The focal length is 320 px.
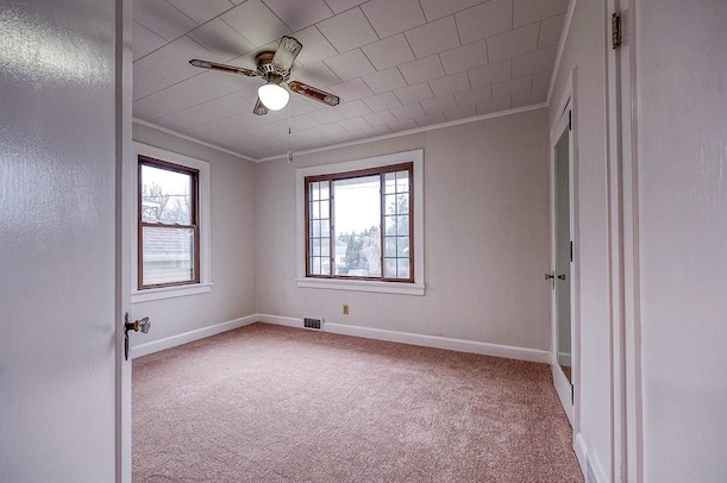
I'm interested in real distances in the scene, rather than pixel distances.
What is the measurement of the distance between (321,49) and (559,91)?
1.78 meters

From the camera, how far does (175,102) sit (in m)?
3.10

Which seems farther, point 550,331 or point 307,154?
point 307,154

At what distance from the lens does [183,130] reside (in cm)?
381

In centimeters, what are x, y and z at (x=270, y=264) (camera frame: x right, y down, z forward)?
(-142, 36, 492)

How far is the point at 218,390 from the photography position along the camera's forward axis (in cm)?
264

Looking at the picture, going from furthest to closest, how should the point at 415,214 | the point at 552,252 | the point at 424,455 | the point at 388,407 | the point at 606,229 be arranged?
the point at 415,214 > the point at 552,252 > the point at 388,407 > the point at 424,455 > the point at 606,229

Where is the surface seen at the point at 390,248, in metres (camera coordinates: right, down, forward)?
(0.34, 0.09, 4.10)

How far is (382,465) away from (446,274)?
91.1 inches

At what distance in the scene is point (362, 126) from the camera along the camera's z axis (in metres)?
3.78

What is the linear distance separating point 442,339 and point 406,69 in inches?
109

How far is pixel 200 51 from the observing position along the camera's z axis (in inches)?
90.0

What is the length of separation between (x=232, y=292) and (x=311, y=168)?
6.89ft

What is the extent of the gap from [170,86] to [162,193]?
1.47m

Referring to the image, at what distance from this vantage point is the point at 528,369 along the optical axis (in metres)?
3.09

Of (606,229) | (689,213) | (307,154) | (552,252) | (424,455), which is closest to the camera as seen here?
(689,213)

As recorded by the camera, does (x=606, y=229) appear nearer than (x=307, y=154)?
Yes

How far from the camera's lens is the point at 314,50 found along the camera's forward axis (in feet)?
7.53

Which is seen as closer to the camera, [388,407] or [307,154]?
[388,407]

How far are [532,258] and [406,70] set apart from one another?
2.17 m

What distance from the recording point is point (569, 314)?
260 cm

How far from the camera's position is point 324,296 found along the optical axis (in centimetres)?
450

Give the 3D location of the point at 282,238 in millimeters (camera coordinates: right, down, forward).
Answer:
(-1212, -40, 4821)
